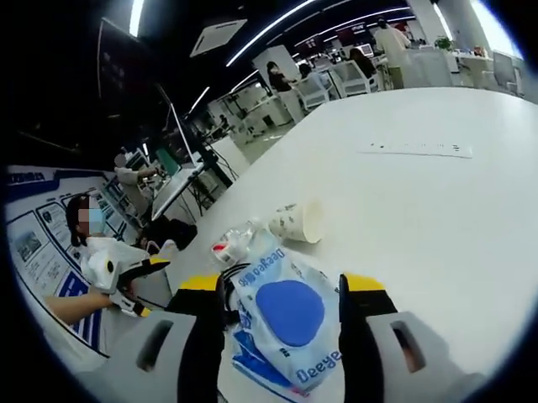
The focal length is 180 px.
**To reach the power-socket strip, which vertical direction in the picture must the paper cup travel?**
up

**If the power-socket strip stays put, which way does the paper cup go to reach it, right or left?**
right

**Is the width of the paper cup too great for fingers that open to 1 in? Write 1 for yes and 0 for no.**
1

